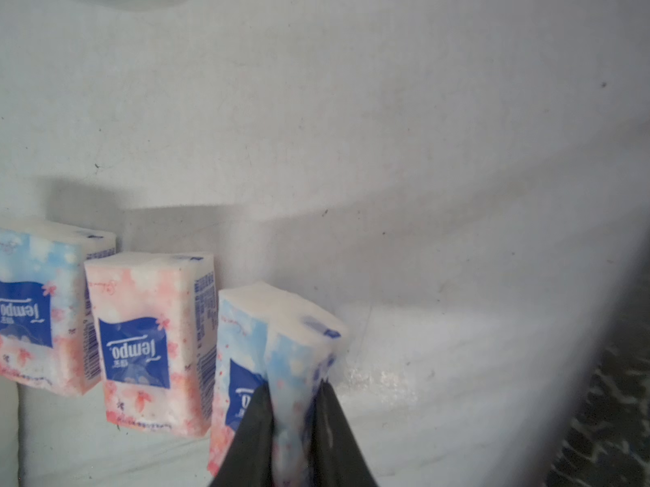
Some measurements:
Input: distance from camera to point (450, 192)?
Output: Roughly 4.4 in from the viewpoint.
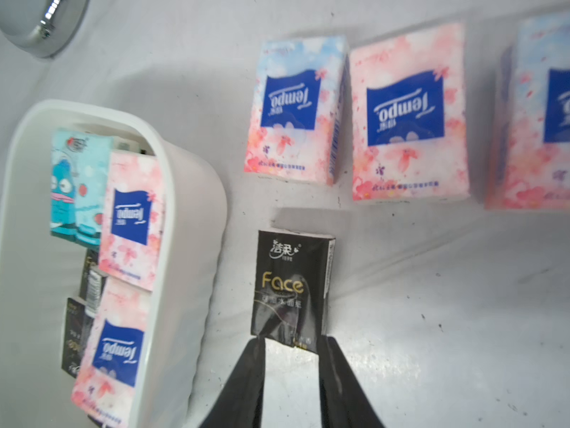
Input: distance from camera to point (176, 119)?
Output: Roughly 7.9 in from the viewpoint.
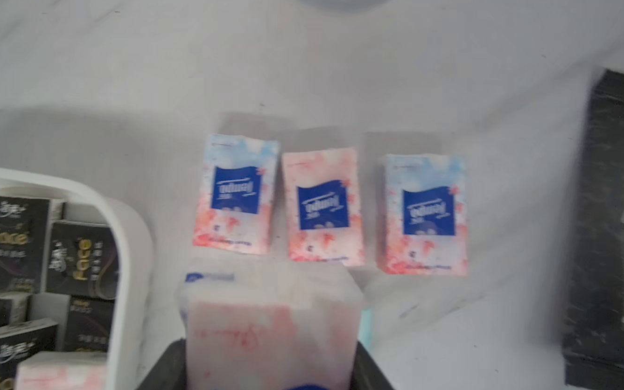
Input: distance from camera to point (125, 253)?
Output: Roughly 6.7 in from the viewpoint.
